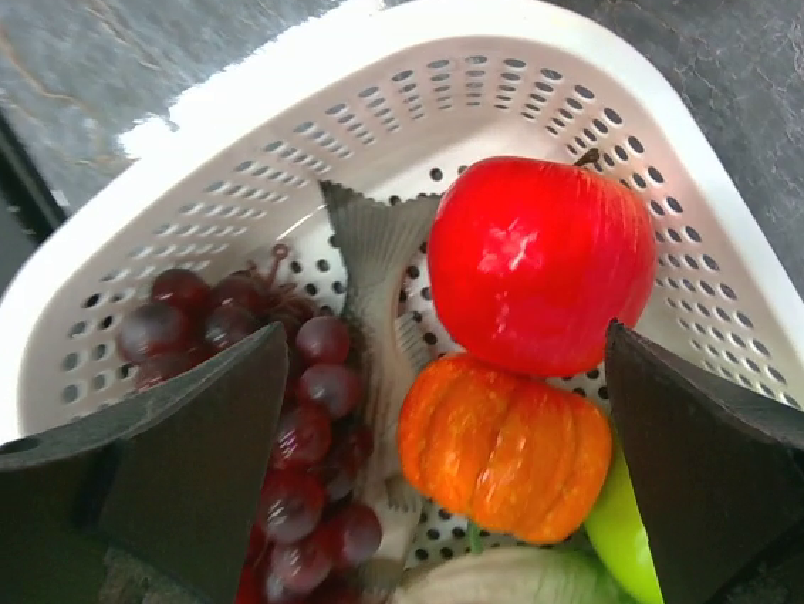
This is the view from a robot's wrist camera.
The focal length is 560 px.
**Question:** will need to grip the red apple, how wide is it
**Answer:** 8 centimeters

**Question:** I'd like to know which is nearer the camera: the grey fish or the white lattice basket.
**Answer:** the white lattice basket

